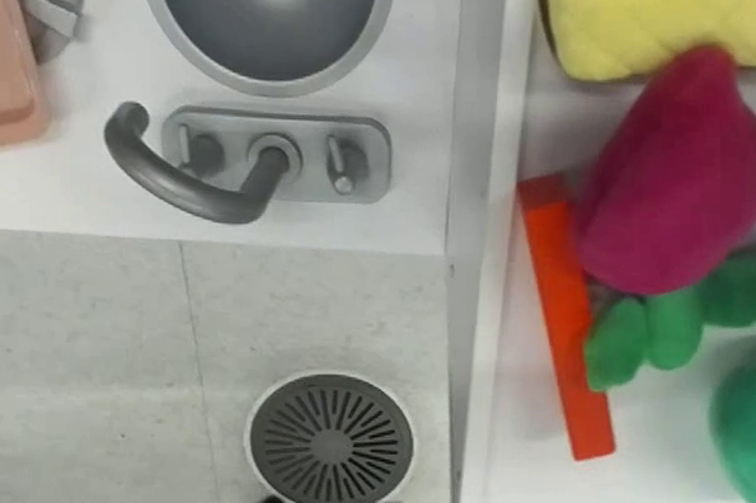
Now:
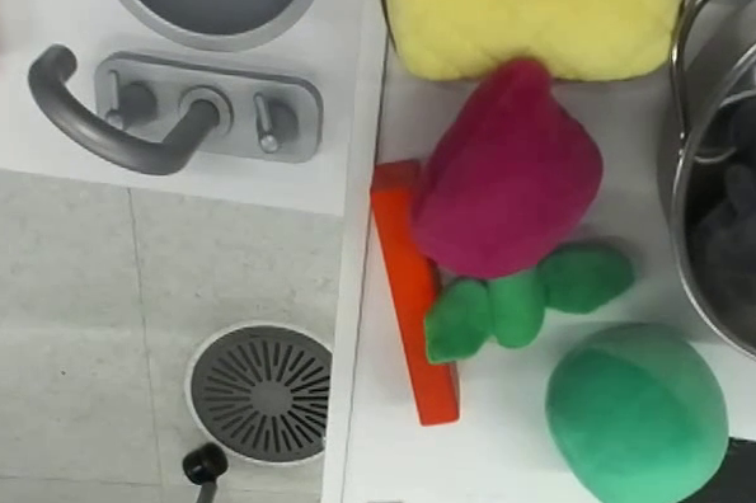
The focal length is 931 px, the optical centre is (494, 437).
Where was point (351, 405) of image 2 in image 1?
[489, 444]
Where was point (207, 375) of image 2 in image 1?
[266, 428]
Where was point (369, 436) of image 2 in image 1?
[508, 475]
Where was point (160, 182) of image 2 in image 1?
[235, 232]
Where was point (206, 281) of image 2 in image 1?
[261, 333]
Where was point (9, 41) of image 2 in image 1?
[75, 104]
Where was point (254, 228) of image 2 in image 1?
[307, 276]
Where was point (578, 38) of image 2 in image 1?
out of view
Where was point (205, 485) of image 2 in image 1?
out of view
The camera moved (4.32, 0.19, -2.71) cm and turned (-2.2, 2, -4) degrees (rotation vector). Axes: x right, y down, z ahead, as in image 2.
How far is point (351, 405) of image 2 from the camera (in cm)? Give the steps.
In image 1: (489, 444)
Lens distortion: small
Without the rotation = (489, 444) rotated by (2.2, -2, 4) degrees = (457, 407)
Disparity in x = 457 - 351 = 106 px
Pixels from centre = 457 - 494 = -37 px
Depth = (focal length * move right - pixels from centre * move ahead) / disparity = (931 * 4.32 - (-37) * (-2.71)) / 106 = (4021.92 - 100.27) / 106 = 3921.65 / 106 = 37.0 cm
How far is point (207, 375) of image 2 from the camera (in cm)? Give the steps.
In image 1: (266, 428)
Lens distortion: small
Without the rotation = (266, 428) rotated by (2.2, -2, 4) degrees = (233, 375)
Disparity in x = 233 - 207 = 26 px
Pixels from centre = 233 - 494 = -261 px
Depth = (focal length * move right - pixels from centre * move ahead) / disparity = (931 * 4.32 - (-261) * (-2.71)) / 26 = (4021.92 - 707.31) / 26 = 3314.61 / 26 = 127.5 cm
